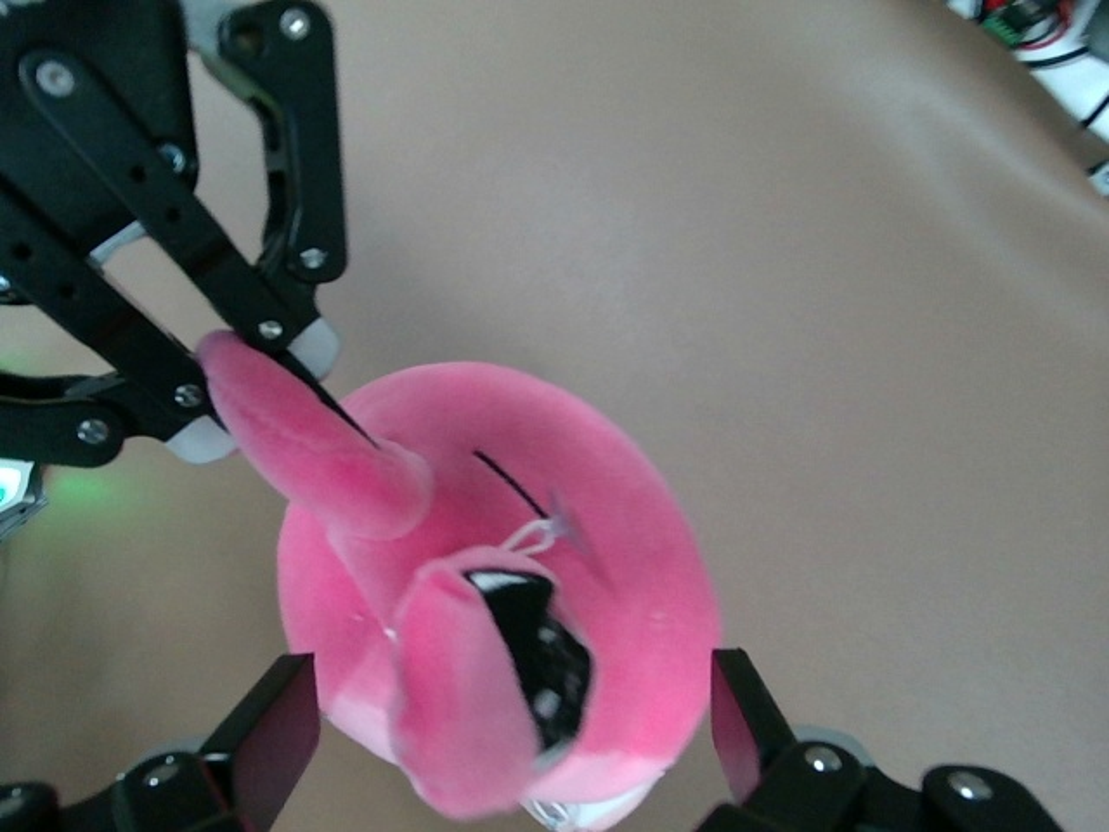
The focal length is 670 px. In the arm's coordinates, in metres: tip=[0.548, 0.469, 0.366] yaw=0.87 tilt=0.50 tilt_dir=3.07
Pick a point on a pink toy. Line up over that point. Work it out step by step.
Pink toy: pixel (498, 598)
Spot straight below the gripper: (523, 661)
Error right in the picture ≈ -0.005 m
Error up in the picture ≈ 0.015 m
Picture right, in the arm's axes = (cos(yaw), sin(yaw)) = (cos(0.87), sin(0.87)) = (0.645, 0.764)
Picture up, in the arm's axes = (-sin(yaw), cos(yaw)) = (-0.764, 0.645)
Move = error right * picture right + error up * picture up = -0.005 * (0.645, 0.764) + 0.015 * (-0.764, 0.645) = (-0.015, 0.006) m
New position = tip + move = (0.548, 0.469) + (-0.015, 0.006) = (0.533, 0.475) m
Distance to move = sqrt((-0.015)^2 + 0.006^2) = 0.016 m
Lined up before the move (within 0.02 m)? 0.016 < 0.02, so yes
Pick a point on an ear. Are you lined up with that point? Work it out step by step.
Ear: pixel (371, 493)
Spot straight below the gripper: (523, 661)
Error right in the picture ≈ -0.036 m
Error up in the picture ≈ 0.043 m
Picture right, in the arm's axes = (cos(yaw), sin(yaw)) = (cos(0.87), sin(0.87)) = (0.645, 0.764)
Picture up, in the arm's axes = (-sin(yaw), cos(yaw)) = (-0.764, 0.645)
Move = error right * picture right + error up * picture up = -0.036 * (0.645, 0.764) + 0.043 * (-0.764, 0.645) = (-0.056, 0.000) m
New position = tip + move = (0.548, 0.469) + (-0.056, 0.000) = (0.492, 0.469) m
Distance to move = sqrt((-0.056)^2 + 0.000^2) = 0.056 m
Lined up (within 0.02 m)? 0.056 >= 0.02, so no
